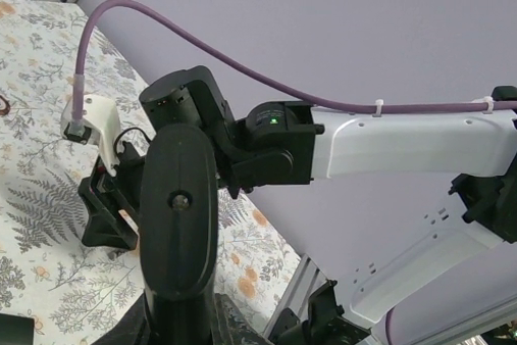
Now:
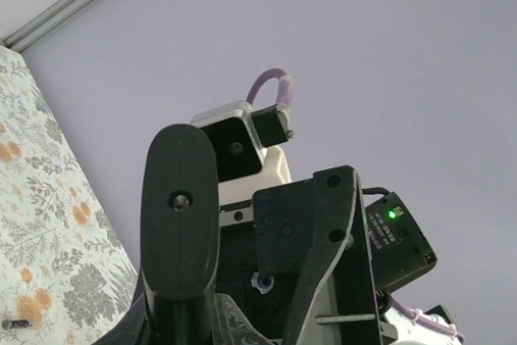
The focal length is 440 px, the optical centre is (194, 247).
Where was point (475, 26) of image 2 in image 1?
out of view
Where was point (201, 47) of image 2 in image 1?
out of view
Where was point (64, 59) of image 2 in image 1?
out of view
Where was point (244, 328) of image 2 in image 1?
on the gripper
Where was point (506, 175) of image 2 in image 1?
out of view
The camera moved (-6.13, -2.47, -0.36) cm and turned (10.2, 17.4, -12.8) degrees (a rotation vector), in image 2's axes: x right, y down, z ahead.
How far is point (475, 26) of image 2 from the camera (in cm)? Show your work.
Same point in image 1: out of view, so can't triangulate
Depth ≈ 73.7 cm
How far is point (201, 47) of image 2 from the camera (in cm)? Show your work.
Same point in image 1: out of view, so can't triangulate
Depth ≈ 84.2 cm
